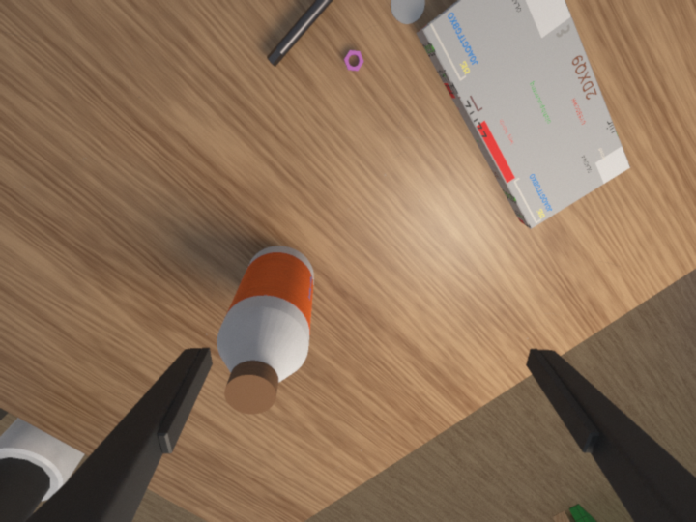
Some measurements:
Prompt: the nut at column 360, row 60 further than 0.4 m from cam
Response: no

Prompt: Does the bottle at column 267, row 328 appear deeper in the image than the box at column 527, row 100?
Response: no

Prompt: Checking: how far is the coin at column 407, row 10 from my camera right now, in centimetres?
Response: 28.0 cm

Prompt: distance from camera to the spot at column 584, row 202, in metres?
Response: 0.349 m

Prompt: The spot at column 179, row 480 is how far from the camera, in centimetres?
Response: 47.6 cm

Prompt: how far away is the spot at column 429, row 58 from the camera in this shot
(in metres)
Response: 0.296 m

